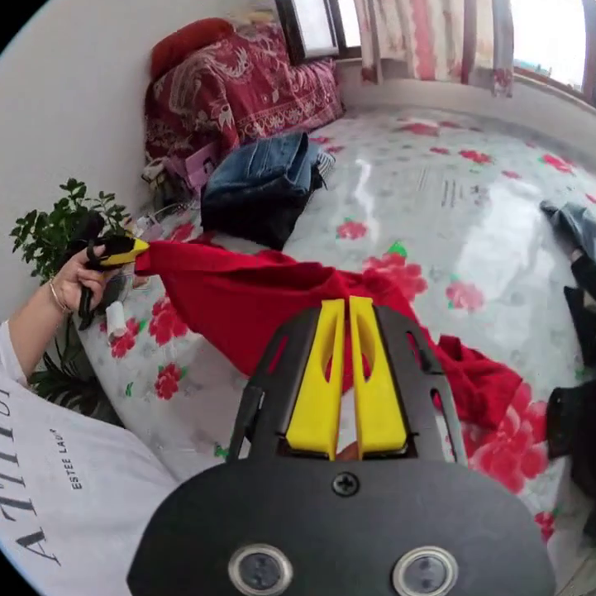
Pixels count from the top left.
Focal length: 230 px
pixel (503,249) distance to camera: 441 mm
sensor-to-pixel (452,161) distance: 722 mm
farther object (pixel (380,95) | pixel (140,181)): pixel (380,95)
